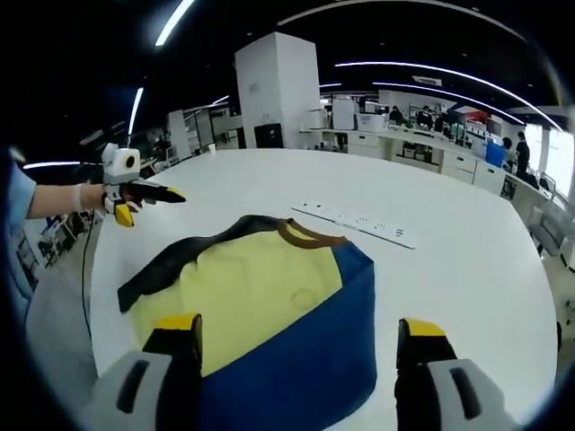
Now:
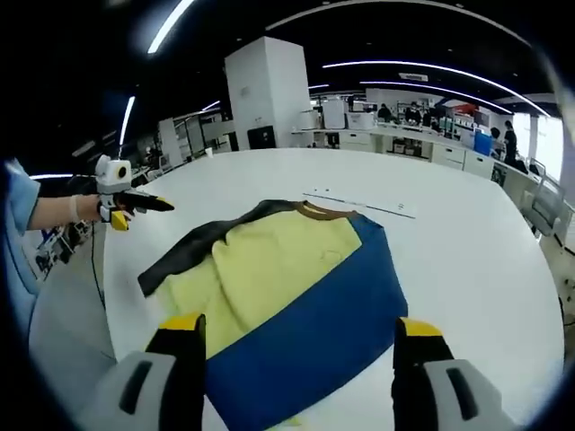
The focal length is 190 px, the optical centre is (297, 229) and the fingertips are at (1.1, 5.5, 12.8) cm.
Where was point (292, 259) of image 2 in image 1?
[262, 293]
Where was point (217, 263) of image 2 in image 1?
[183, 290]
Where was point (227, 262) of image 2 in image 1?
[194, 290]
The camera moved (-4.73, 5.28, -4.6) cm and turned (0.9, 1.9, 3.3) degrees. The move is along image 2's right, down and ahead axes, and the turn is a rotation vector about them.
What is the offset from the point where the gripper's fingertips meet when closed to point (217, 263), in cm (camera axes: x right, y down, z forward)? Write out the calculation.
Match in image 1: (183, 290)
Lens distortion: too large to triangulate
Estimated depth ≈ 27.5 cm
Right of the camera ≈ -12.4 cm
Down from the camera ≈ 5.3 cm
Offset = (right, down, depth) - fingertips = (-12.4, 5.3, 27.5) - (1.1, 5.5, 12.8) = (-13.5, -0.2, 14.7) cm
Between the fingers? no
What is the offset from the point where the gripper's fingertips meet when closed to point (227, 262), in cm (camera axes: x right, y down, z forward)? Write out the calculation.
Match in image 1: (194, 290)
Lens distortion: too large to triangulate
Estimated depth ≈ 28.0 cm
Right of the camera ≈ -10.8 cm
Down from the camera ≈ 5.2 cm
Offset = (right, down, depth) - fingertips = (-10.8, 5.2, 28.0) - (1.1, 5.5, 12.8) = (-11.9, -0.3, 15.2) cm
Between the fingers? no
